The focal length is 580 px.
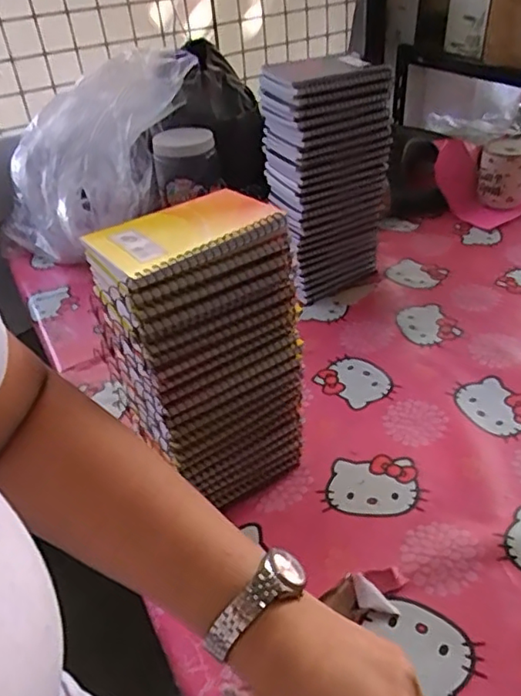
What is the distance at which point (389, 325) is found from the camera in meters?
0.726

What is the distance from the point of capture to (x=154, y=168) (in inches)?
36.78

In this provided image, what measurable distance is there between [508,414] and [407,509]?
0.167 meters

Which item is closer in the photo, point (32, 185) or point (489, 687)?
point (489, 687)

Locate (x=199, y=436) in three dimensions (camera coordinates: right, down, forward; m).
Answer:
(-0.049, 0.071, 0.470)

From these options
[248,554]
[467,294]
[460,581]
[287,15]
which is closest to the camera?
[248,554]

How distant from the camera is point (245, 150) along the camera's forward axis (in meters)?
0.942

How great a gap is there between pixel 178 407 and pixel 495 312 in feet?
1.545

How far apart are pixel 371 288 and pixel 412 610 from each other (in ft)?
1.518

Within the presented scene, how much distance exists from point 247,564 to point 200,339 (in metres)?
0.166

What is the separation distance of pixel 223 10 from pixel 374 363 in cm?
81.9

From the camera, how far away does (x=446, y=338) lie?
0.695 metres

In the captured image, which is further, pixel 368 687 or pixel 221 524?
pixel 221 524

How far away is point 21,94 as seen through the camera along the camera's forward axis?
967 millimetres

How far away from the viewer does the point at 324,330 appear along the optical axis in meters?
0.727

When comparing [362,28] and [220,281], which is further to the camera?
[362,28]

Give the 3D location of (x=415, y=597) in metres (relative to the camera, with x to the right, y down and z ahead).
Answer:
(0.121, 0.194, 0.452)

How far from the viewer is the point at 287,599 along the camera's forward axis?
0.318 metres

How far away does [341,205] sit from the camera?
736mm

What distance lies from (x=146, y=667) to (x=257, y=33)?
3.618 ft

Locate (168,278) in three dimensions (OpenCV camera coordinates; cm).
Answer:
(-6.1, -4.7, 38.4)

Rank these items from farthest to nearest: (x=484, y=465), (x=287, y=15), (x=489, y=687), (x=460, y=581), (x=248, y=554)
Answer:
(x=287, y=15)
(x=484, y=465)
(x=460, y=581)
(x=489, y=687)
(x=248, y=554)

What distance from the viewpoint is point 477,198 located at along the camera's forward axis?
980 mm
